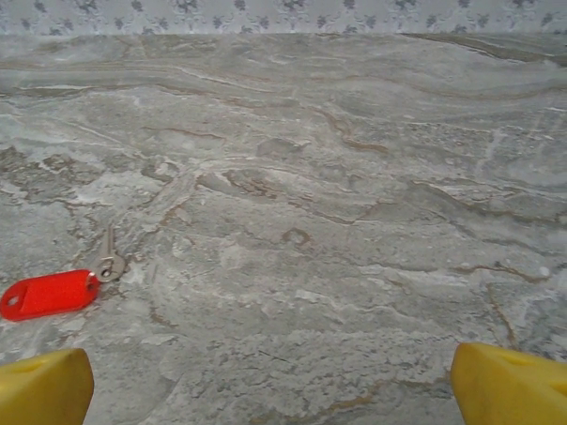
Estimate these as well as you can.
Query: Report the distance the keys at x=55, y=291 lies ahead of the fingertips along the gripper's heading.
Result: 7.7 centimetres
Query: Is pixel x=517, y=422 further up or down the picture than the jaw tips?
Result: down
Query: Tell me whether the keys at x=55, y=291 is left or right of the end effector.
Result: left
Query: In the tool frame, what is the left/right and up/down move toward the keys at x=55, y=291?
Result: left: 10.4 centimetres and down: 3.3 centimetres
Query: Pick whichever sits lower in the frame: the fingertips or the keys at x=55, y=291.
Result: the fingertips
